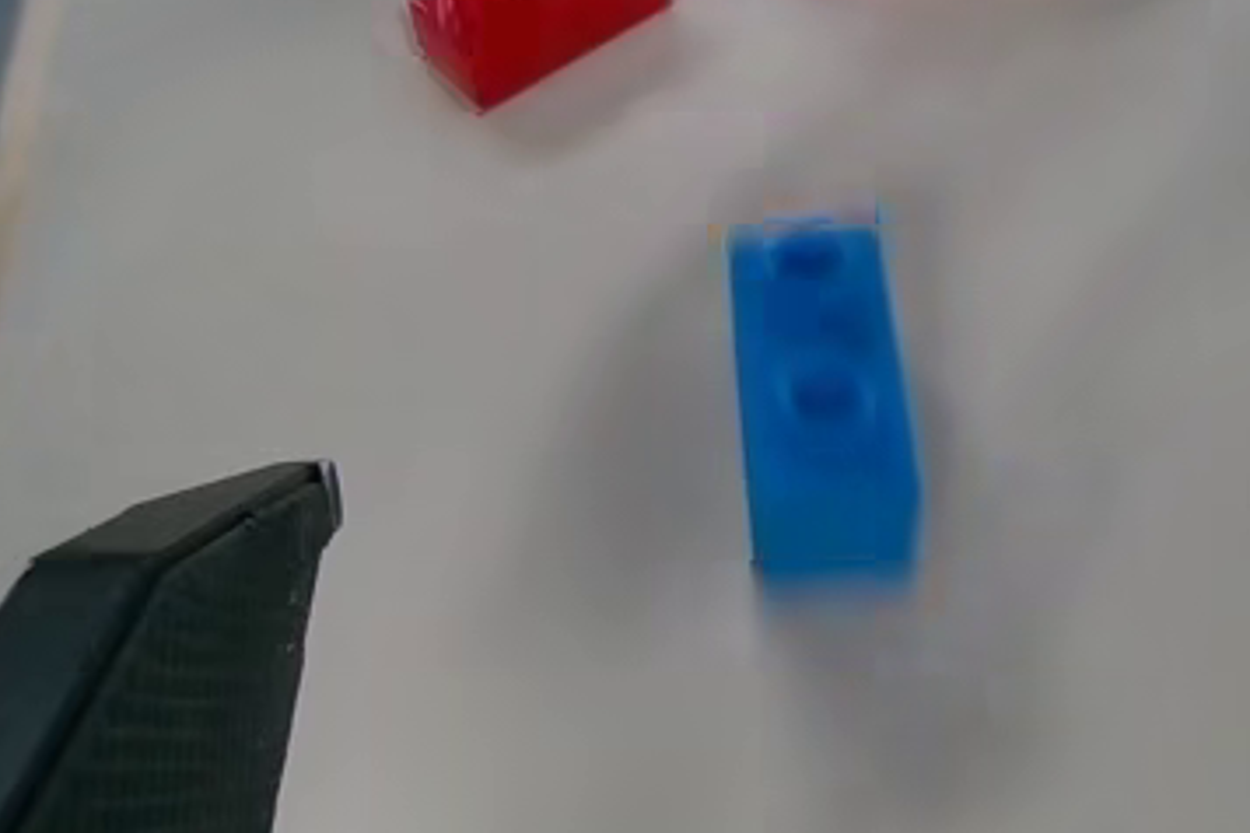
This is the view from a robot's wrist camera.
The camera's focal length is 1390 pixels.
### Is the small blue block near (828, 446) too wide to fit in the gripper, which opens to 0.03 m?
no

### With the gripper camera fixed, should the small blue block near (828, 446) be shifted right or left to centre it horizontally?
left

